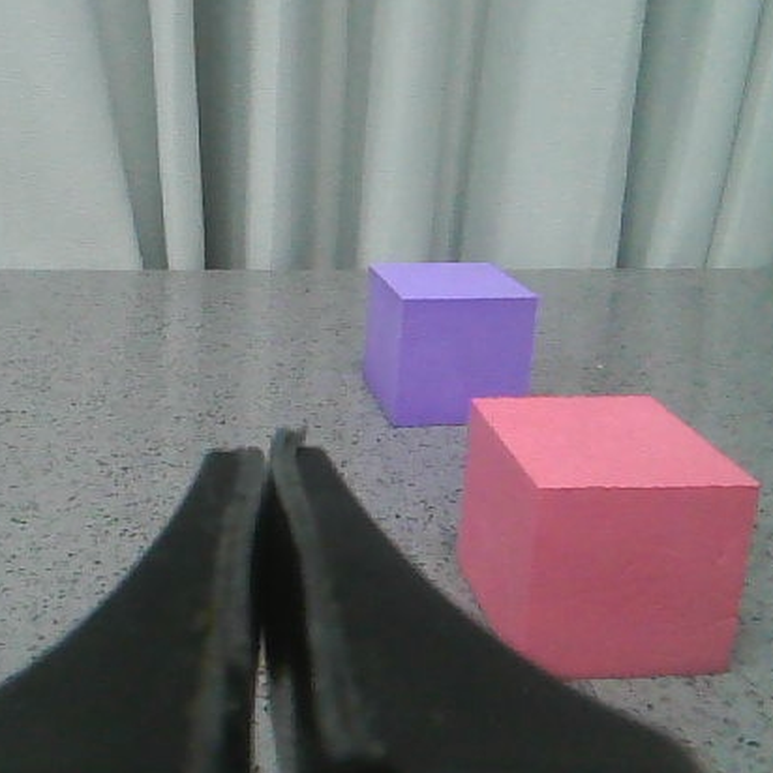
**Question:** A robot must reject the incorrect claim about distance to the camera. Which does it reject: the pink block near (608, 520) is nearer or the purple cube near (451, 329) is nearer?
**Answer:** The purple cube is nearer

**Question:** If you swept your gaze across the photo from one side edge to the other, which edge, right or left, should you start from to reach the pink block near (608, 520) as early as possible?
**Answer:** Right

**Question:** With image rows numbered from the top starting at zero, is the row number of the pink block near (608, 520) larger than that of the purple cube near (451, 329)?
**Answer:** Yes

**Question:** If the purple cube near (451, 329) and the pink block near (608, 520) swapped places, would the purple cube near (451, 329) look bigger to the camera afterward?
**Answer:** Yes

